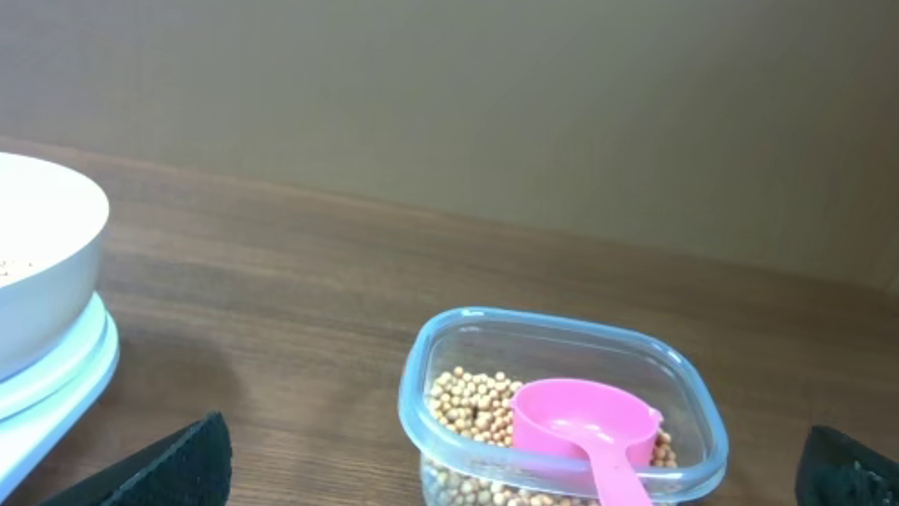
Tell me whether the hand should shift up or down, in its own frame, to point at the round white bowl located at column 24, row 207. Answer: In the gripper frame, the vertical direction toward the round white bowl located at column 24, row 207 is down.
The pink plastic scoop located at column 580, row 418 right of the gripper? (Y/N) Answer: Y.
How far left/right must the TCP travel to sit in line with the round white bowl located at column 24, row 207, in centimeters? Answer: Roughly 28.2 cm to the left for the round white bowl located at column 24, row 207.
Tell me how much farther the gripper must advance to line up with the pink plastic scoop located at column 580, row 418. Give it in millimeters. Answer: 182 mm in the pointing direction.
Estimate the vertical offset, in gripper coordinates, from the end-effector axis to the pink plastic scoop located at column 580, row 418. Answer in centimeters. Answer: The gripper's vertical error to the pink plastic scoop located at column 580, row 418, expressed in its own frame, is 15.4 cm down.
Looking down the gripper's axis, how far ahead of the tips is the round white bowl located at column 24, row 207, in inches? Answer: About 9.2 in.
